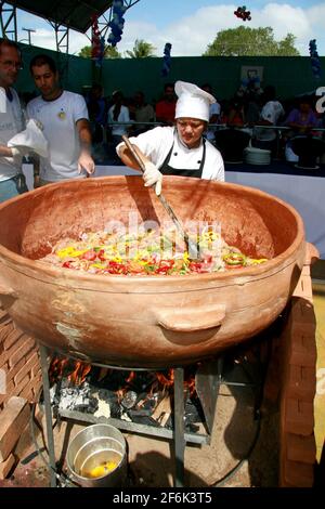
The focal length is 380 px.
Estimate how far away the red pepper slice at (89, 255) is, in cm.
214.6
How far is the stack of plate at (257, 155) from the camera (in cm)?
553.3
